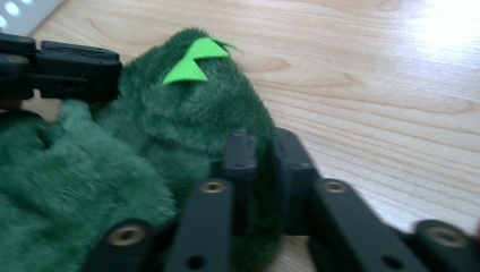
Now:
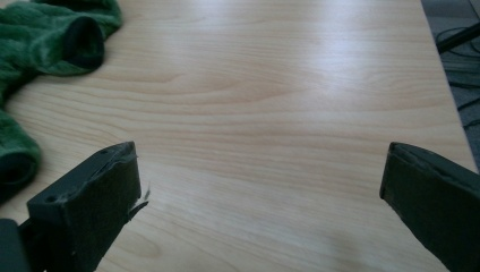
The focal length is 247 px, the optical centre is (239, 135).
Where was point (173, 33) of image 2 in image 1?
out of view
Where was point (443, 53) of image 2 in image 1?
out of view
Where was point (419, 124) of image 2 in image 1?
out of view
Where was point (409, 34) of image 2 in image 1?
out of view
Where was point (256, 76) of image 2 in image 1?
out of view
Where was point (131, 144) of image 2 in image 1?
on the gripper
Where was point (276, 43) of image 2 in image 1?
out of view
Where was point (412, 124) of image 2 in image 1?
out of view
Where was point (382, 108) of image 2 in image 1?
out of view
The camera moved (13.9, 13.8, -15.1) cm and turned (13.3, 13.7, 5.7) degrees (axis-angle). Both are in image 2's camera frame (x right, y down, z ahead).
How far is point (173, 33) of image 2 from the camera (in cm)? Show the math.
Same point in image 1: out of view, so can't triangulate
Depth ≈ 25.4 cm
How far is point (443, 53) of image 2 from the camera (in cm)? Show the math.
Same point in image 1: out of view, so can't triangulate
Depth ≈ 120.3 cm
